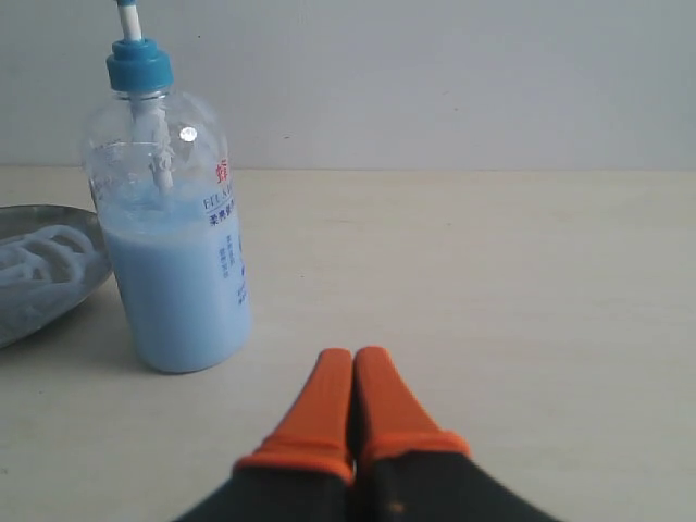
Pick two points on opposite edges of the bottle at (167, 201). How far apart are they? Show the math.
Real size: about 22.1 cm
Endpoints: (123, 39), (212, 364)
Apparent size = sqrt((212 - 123)^2 + (364 - 39)^2) = 337 px
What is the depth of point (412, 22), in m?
0.591
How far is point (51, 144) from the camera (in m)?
0.700
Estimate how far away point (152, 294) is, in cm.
34.9
